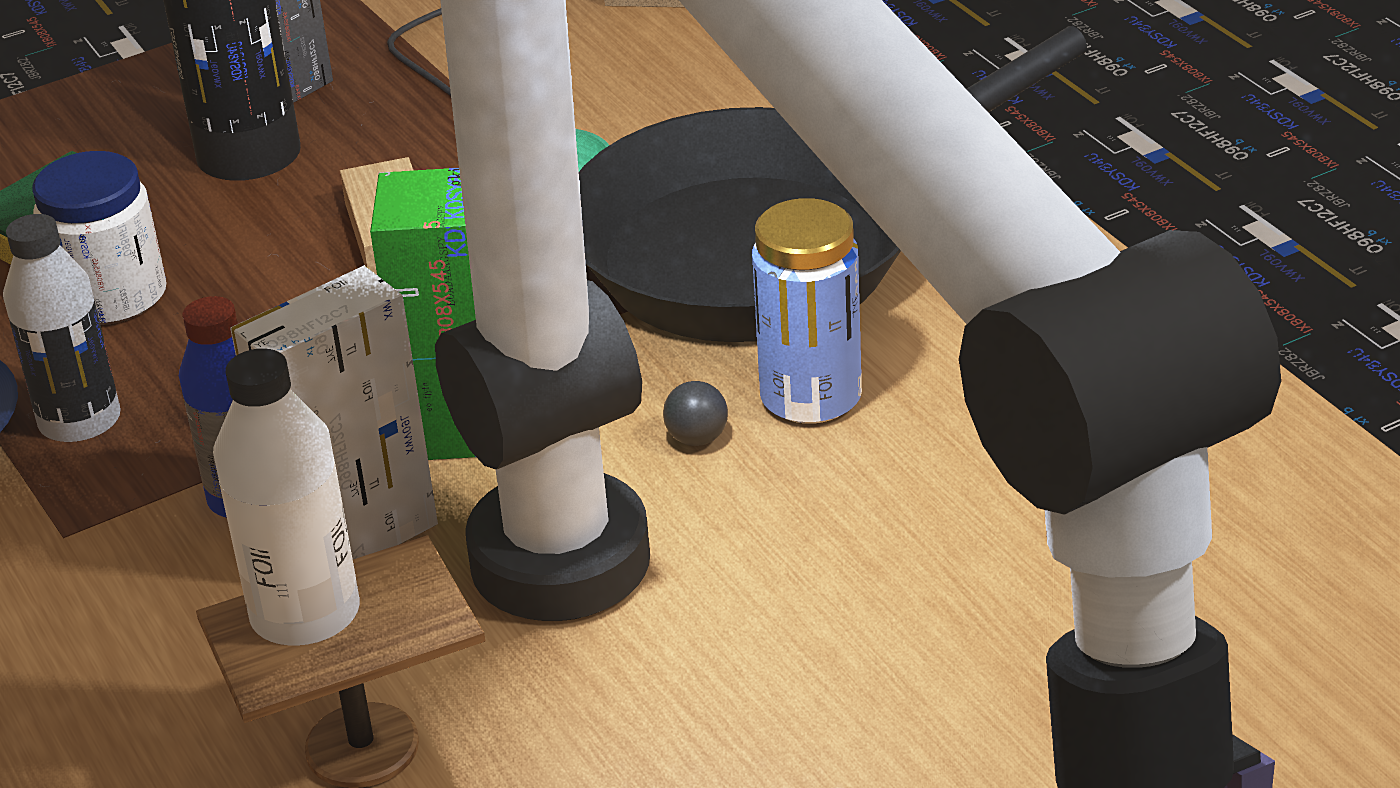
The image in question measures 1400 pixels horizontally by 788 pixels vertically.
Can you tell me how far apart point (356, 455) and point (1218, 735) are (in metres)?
0.641

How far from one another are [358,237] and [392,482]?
0.312 meters

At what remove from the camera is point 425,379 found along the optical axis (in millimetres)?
1590

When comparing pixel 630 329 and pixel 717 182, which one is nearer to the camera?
pixel 630 329

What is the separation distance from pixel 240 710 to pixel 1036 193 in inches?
21.45

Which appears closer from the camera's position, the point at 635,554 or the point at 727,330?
the point at 635,554

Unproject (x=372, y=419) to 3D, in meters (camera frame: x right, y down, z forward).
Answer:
(-0.186, 0.015, 1.505)

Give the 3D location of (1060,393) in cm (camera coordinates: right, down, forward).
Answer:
(12.7, 0.0, 93.1)

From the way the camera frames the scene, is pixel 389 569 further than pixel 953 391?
No

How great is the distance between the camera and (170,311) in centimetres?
177.0

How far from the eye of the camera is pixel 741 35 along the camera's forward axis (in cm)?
105.5

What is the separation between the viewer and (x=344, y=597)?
53.54 inches

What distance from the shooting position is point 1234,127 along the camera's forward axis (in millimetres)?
3314

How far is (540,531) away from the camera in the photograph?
1488mm

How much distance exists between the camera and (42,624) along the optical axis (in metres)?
1.528

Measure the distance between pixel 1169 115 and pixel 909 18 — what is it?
0.419 meters

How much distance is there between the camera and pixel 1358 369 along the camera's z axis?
9.536 feet

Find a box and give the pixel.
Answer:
[358, 399]
